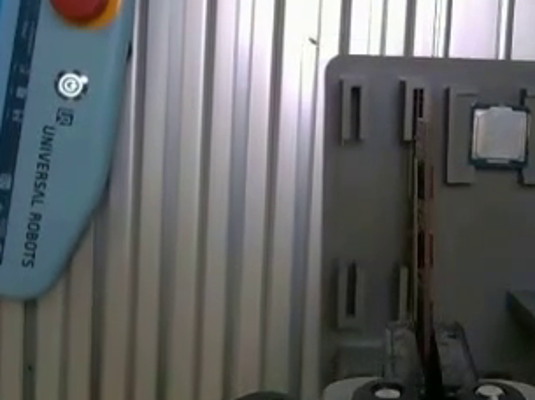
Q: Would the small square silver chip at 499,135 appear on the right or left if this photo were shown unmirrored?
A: Right
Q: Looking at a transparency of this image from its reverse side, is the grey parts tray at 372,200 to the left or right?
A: Left
